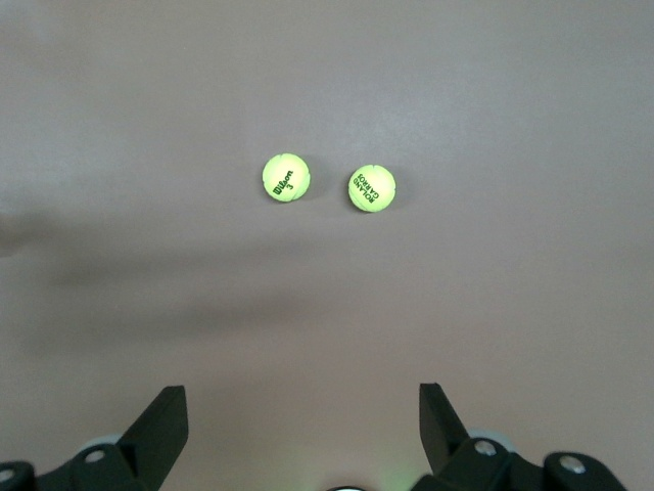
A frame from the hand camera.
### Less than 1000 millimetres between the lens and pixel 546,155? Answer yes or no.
Yes

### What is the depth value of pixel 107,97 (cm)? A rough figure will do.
That's 59 centimetres.

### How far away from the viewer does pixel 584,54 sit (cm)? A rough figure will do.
Somewhere near 58 centimetres.

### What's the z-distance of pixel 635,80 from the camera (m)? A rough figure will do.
0.59 metres or so.

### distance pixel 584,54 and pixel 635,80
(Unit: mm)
Roughly 88 millimetres in a straight line.

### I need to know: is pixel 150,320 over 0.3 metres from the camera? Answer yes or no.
Yes

